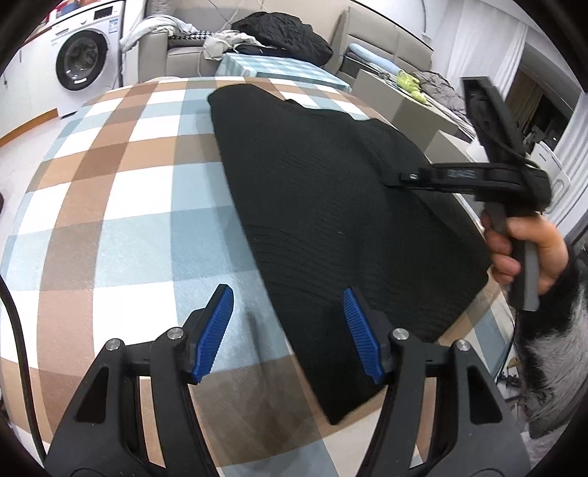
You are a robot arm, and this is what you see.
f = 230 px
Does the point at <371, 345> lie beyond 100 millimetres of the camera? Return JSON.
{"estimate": false}
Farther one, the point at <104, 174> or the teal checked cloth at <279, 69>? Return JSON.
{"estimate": "teal checked cloth at <279, 69>"}
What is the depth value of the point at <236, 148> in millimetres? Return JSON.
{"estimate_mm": 223}
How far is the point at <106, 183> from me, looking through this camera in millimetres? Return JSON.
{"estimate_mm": 183}
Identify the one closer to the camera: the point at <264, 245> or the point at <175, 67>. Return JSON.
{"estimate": "point at <264, 245>"}
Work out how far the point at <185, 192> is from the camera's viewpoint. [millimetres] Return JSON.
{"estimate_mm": 203}
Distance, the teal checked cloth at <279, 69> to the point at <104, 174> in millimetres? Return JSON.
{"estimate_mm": 1176}
